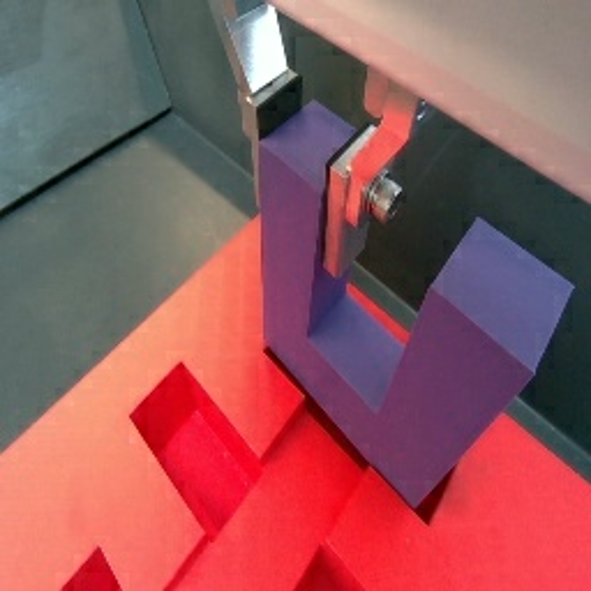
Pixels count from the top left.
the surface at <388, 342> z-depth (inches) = 6.9
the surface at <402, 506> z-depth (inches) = 6.4
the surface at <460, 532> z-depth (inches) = 6.2
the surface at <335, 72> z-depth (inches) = 10.7
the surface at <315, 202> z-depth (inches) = 4.9
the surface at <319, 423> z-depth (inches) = 7.7
